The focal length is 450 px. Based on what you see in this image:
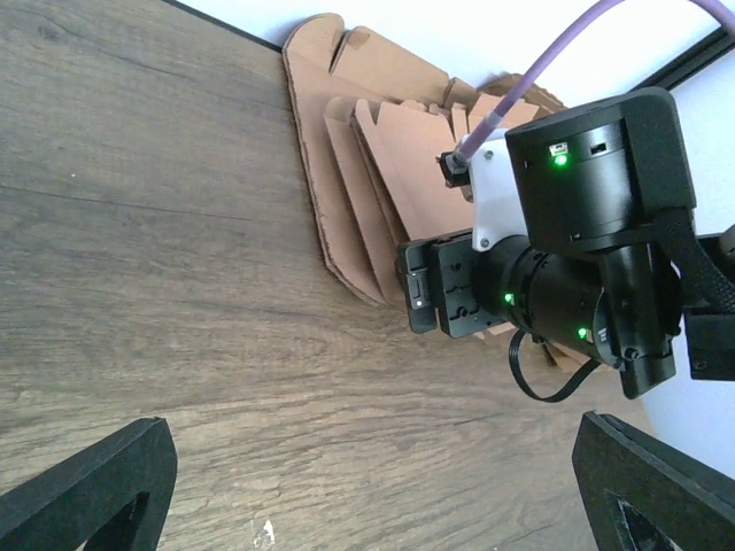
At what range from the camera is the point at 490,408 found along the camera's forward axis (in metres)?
0.439

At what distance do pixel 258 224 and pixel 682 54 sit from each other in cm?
71.7

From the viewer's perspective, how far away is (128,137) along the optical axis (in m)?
0.319

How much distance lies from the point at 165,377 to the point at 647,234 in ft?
0.860

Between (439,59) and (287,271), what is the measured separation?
397 mm

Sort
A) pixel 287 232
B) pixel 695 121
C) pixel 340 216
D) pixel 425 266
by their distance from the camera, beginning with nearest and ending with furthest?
pixel 425 266 < pixel 287 232 < pixel 340 216 < pixel 695 121

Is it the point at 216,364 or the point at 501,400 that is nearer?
the point at 216,364

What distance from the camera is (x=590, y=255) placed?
20.1cm

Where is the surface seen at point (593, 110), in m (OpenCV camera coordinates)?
(0.090, -0.069, 0.182)

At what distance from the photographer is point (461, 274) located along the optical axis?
0.298 meters

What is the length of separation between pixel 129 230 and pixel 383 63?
37.8 cm

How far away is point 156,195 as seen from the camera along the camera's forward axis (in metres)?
0.313

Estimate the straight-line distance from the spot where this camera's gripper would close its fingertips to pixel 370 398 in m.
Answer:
0.264

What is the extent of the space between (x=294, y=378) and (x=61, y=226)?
0.174 m

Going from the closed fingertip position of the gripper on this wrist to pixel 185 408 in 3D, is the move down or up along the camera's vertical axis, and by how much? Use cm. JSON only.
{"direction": "down", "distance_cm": 4.1}

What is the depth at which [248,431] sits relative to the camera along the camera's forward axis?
28.2 cm

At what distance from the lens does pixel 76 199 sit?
27.7 cm

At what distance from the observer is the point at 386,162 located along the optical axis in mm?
429

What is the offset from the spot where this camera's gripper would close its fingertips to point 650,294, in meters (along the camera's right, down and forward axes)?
(0.123, -0.028, 0.104)

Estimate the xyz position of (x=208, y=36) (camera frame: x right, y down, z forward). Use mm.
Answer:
(-154, -229, 419)

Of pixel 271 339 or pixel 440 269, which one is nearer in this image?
pixel 440 269

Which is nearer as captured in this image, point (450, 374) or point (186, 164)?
point (186, 164)

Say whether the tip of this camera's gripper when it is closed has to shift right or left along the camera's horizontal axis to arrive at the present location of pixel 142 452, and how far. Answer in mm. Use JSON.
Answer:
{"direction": "left", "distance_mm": 44}

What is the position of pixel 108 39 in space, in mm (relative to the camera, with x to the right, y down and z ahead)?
(-205, -187, 346)

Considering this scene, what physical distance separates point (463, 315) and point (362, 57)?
364 millimetres

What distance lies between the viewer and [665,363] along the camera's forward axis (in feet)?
0.688

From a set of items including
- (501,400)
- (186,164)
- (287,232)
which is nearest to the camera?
(186,164)
